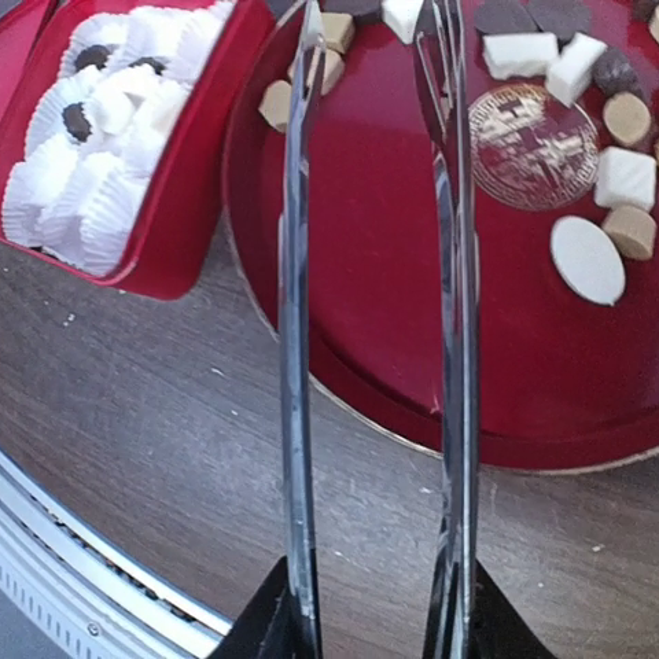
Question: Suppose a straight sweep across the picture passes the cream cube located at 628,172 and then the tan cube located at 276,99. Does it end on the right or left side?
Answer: left

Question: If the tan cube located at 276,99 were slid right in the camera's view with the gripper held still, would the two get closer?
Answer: yes

